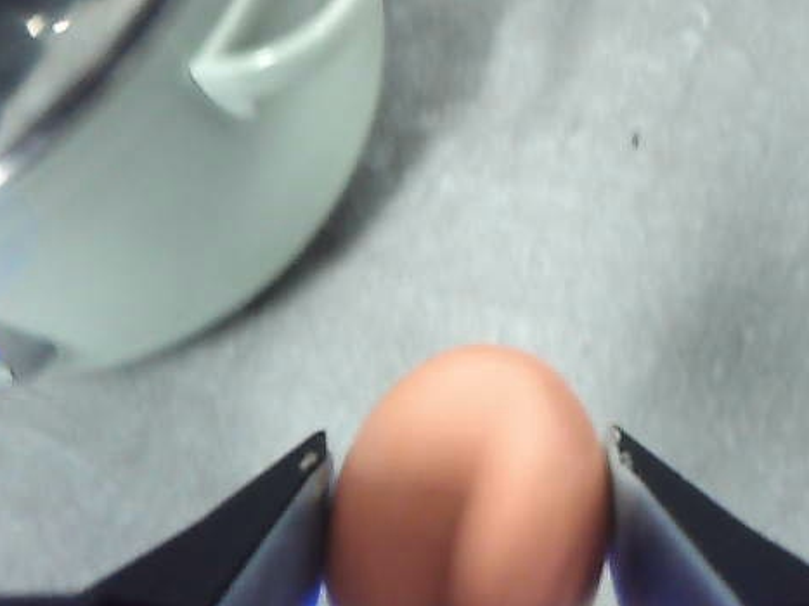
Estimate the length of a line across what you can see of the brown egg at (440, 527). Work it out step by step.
Actual size: about 3.9 cm
Edges: (331, 527), (607, 527)
Size in the image = 607 - 331 = 276 px
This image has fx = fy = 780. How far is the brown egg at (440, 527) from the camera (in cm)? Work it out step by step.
Distance = focal length * actual size / size in the image = 780 * 3.9 / 276 = 11.0 cm
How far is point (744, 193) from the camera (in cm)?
28.6
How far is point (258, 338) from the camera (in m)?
0.308
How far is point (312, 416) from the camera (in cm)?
29.6
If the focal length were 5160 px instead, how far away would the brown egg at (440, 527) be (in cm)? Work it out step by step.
Distance = focal length * actual size / size in the image = 5160 * 3.9 / 276 = 72.9 cm
